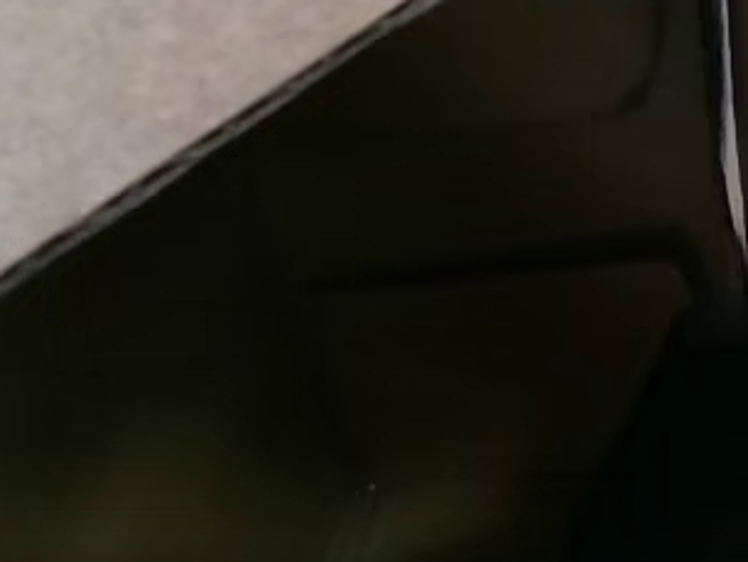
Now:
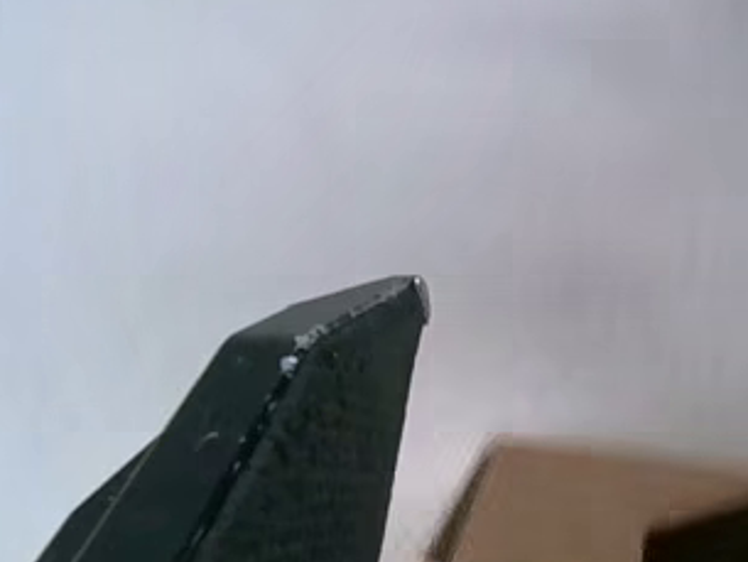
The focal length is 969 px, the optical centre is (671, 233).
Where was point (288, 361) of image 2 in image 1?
on the gripper
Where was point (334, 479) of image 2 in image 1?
on the gripper
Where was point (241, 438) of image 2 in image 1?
on the gripper
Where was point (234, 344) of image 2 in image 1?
on the gripper
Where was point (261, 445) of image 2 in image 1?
on the gripper
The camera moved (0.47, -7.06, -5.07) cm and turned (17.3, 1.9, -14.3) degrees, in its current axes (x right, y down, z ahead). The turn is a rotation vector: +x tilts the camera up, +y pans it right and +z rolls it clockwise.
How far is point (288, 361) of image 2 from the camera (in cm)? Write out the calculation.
Match in image 1: it moves with the camera, so can't triangulate
Estimated depth ≈ 7.0 cm
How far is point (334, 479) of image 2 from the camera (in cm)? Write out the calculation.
Match in image 1: it moves with the camera, so can't triangulate
Estimated depth ≈ 7.5 cm
